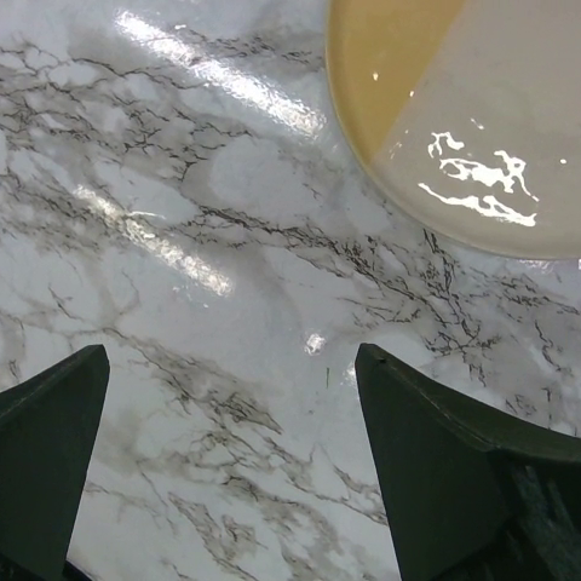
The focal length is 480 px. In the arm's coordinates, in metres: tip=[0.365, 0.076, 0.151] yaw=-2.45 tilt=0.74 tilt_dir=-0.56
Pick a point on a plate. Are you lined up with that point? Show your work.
Plate: at (483, 109)
Going straight down, the gripper lands at: (303, 287)
Error right in the image ≈ 0.091 m
Error up in the image ≈ 0.093 m
Image right, in the arm's axes = (cos(yaw), sin(yaw)) = (cos(-2.45), sin(-2.45)) = (-0.770, -0.638)
Image up, in the arm's axes = (-sin(yaw), cos(yaw)) = (0.638, -0.770)
Move = error right · image right + error up · image up = 0.091 · (-0.770, -0.638) + 0.093 · (0.638, -0.770) = (-0.011, -0.130) m
New position = tip + move = (0.365, 0.076) + (-0.011, -0.130) = (0.354, -0.054) m
Length of the move = √((-0.011)² + (-0.130)²) = 0.130 m
Lined up (within 0.02 m)? 0.130 ≥ 0.02, so no
